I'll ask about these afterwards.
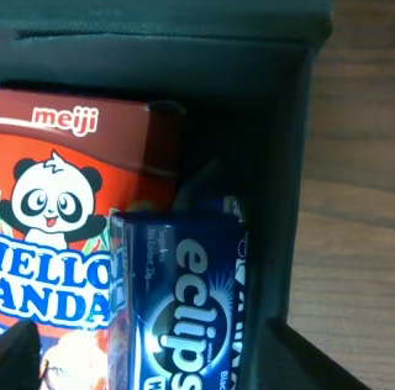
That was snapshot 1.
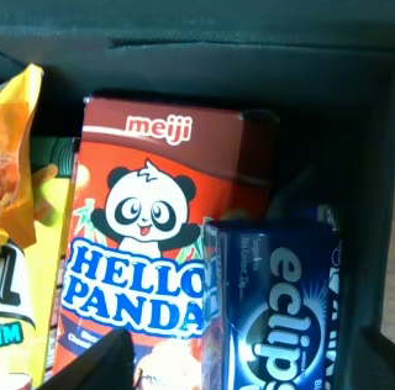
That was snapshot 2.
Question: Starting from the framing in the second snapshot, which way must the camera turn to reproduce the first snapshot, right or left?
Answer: right

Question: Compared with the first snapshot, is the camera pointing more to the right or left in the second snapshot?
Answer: left

